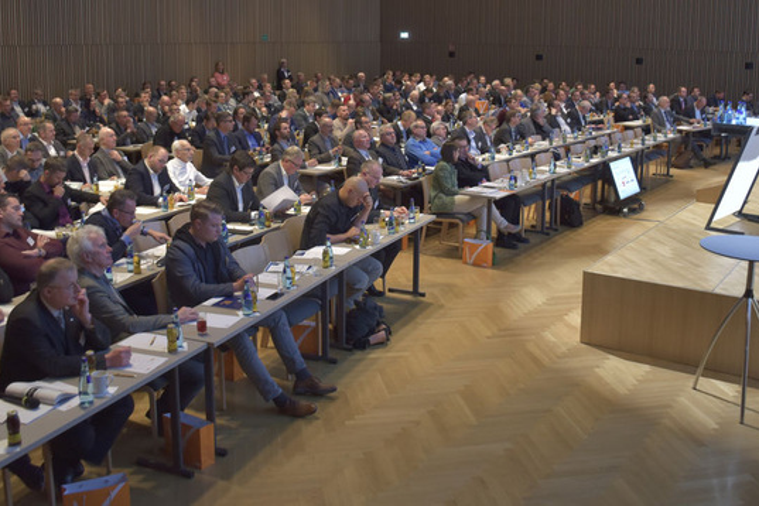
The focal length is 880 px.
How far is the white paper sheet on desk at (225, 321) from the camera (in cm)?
564.1
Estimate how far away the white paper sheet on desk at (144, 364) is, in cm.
487.1
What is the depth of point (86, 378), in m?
4.477
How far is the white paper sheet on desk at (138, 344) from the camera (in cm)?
522.3
